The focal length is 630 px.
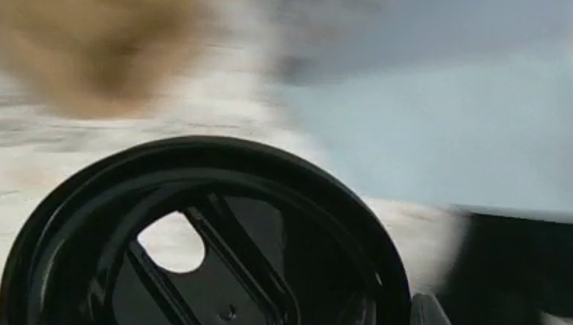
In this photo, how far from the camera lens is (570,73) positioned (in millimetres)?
285

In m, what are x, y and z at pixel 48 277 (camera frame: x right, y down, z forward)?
(-0.051, 0.026, 0.147)

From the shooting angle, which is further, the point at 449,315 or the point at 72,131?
the point at 449,315

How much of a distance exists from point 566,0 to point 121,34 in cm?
24.6

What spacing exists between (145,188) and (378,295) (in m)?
0.056

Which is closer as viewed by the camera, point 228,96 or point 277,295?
point 277,295

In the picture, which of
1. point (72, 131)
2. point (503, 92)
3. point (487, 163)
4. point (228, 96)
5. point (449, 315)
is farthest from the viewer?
point (449, 315)

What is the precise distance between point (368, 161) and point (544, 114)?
0.172 m

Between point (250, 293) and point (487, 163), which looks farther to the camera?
point (487, 163)

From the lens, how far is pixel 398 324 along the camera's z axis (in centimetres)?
13.8

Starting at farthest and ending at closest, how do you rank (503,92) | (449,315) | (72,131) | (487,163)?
(449,315)
(72,131)
(487,163)
(503,92)

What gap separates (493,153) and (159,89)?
7.69 inches

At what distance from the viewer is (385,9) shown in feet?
1.655

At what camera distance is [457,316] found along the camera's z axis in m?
0.588

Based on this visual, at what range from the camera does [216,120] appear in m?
0.483

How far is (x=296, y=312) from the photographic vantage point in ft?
0.486

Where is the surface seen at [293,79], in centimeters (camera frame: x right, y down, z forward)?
(0.8, -6.2, 48.6)

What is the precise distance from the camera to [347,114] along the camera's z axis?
1.459 feet

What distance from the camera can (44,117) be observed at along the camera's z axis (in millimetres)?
420

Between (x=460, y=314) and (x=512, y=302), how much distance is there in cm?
5.4

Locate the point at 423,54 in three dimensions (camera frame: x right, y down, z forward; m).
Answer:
(0.081, -0.063, 0.363)

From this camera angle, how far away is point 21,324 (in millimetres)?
145

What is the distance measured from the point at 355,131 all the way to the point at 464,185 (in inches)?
3.63
